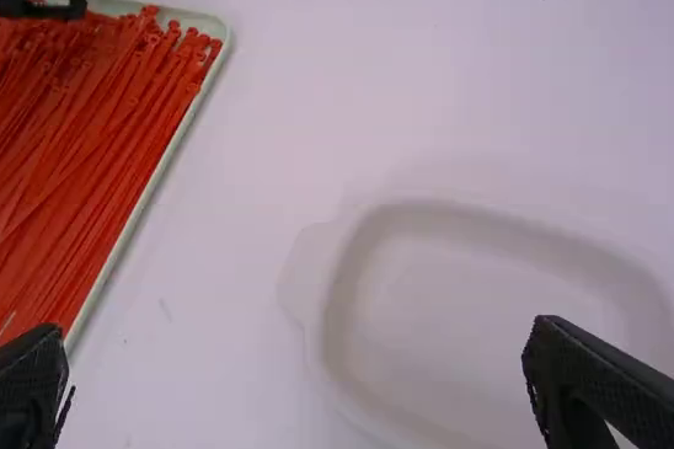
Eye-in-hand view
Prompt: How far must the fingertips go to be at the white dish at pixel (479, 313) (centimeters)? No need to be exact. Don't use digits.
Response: Twenty-four centimetres.

